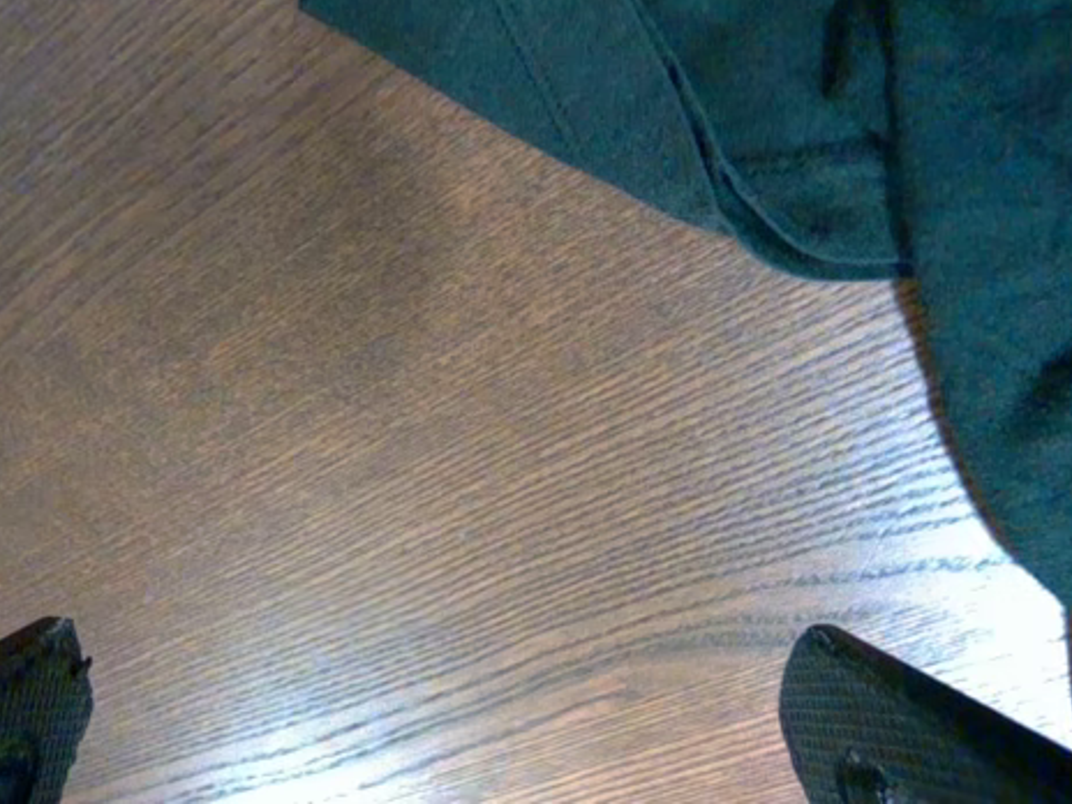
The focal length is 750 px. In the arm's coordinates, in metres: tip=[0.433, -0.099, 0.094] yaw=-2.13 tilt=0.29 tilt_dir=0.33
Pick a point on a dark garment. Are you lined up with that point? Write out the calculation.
Dark garment: pixel (906, 123)
Spot straight below the gripper: (528, 429)
Gap right in the image ≈ 0.074 m
Gap up in the image ≈ 0.072 m
Image right, in the arm's axes = (cos(yaw), sin(yaw)) = (cos(-2.13), sin(-2.13)) = (-0.531, -0.848)
Image up, in the arm's axes = (-sin(yaw), cos(yaw)) = (0.848, -0.531)
Move = gap right × image right + gap up × image up = 0.074 × (-0.531, -0.848) + 0.072 × (0.848, -0.531) = (0.022, -0.101) m
New position = tip + move = (0.433, -0.099) + (0.022, -0.101) = (0.455, -0.200) m
Distance to move = √(0.022² + (-0.101)²) = 0.103 m
Lined up (within 0.02 m)? 0.103 ≥ 0.02, so no
